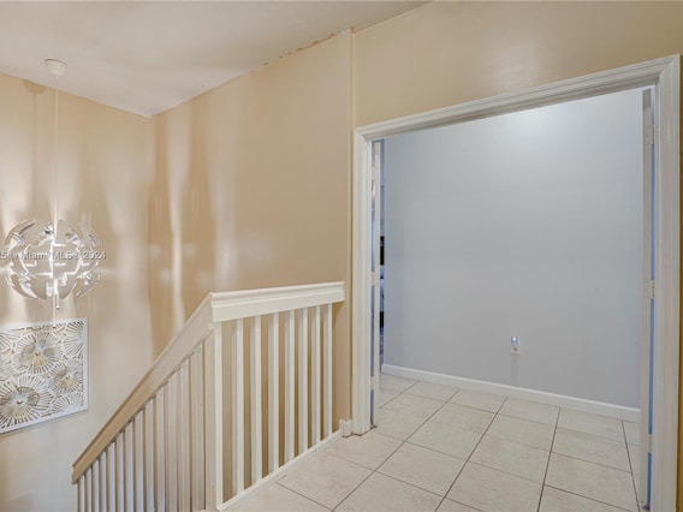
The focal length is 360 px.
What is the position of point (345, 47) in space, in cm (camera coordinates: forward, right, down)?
(238, 3, -138)

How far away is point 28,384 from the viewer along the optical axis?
3.02 m

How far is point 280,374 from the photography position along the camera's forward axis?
268cm

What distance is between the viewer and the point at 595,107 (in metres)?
2.63

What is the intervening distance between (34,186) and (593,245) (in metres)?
4.58

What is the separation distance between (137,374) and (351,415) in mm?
2758

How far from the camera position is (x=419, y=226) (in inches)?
134

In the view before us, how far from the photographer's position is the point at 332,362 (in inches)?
94.7

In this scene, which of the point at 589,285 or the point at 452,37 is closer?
the point at 452,37

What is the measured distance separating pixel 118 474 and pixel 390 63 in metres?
3.05

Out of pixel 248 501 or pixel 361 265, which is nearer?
pixel 248 501

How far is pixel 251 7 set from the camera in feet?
7.11

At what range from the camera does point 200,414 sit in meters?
1.65

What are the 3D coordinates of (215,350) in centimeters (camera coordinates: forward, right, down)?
(157, -55, 41)

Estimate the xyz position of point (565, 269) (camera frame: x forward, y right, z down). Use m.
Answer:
(2.74, 1.69, 0.10)

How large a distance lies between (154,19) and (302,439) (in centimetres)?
275

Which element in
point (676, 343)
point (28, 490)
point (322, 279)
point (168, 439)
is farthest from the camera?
point (28, 490)

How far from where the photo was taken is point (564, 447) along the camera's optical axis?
7.16 ft

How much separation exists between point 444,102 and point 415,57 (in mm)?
362

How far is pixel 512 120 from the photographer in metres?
2.95

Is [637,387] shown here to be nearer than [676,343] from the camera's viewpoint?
No

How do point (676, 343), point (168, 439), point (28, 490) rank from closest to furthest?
1. point (676, 343)
2. point (168, 439)
3. point (28, 490)

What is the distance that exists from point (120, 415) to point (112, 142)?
9.21 ft
